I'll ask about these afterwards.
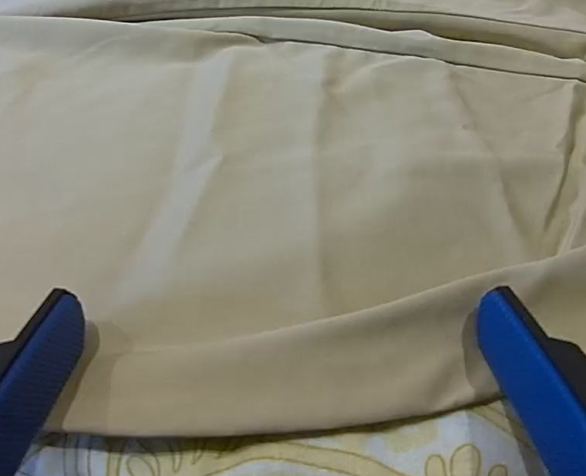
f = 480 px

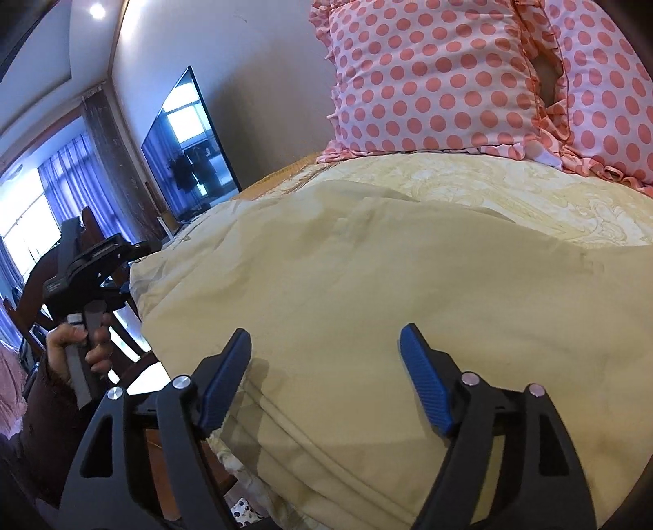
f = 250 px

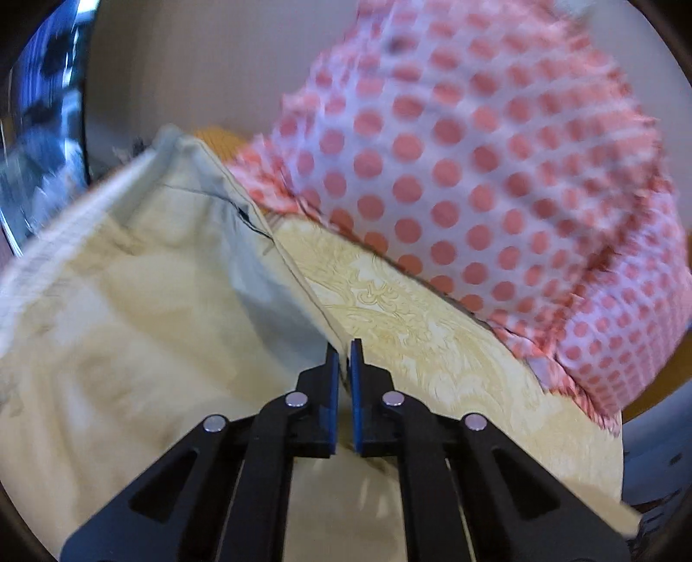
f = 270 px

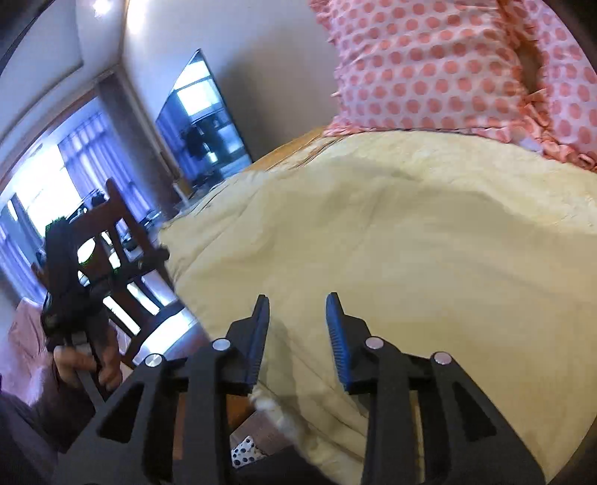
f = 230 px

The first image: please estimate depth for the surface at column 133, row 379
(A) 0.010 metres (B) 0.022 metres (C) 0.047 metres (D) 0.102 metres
D
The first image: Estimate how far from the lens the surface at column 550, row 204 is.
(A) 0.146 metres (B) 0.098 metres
A
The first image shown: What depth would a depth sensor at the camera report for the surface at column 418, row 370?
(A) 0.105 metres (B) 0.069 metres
A
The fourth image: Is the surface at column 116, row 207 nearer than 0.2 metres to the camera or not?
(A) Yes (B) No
B
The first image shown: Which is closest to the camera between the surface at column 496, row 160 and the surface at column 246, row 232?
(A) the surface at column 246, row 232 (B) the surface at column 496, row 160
A
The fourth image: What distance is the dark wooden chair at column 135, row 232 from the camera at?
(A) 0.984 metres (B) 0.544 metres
B
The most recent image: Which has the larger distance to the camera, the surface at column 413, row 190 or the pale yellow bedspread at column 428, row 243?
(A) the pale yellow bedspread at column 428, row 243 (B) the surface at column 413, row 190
B
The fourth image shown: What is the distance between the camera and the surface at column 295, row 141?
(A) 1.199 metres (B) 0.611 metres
B
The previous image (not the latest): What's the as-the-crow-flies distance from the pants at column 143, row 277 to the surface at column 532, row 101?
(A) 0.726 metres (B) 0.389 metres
B
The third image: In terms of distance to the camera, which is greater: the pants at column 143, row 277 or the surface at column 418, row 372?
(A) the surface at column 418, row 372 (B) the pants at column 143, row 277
A
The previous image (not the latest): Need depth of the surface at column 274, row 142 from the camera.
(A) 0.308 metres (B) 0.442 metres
A
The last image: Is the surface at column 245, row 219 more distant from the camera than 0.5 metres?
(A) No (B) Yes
A
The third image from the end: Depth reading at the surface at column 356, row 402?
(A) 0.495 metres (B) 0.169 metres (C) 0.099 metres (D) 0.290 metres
C
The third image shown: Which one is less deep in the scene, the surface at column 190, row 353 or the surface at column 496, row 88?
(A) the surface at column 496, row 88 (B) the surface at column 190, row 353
B
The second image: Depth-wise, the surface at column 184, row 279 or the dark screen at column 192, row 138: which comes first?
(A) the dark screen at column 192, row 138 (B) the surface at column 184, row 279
B
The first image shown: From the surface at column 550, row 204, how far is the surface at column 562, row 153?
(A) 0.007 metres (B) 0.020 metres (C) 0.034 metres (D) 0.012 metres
C
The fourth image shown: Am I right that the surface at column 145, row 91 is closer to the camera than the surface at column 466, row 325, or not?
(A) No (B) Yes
A
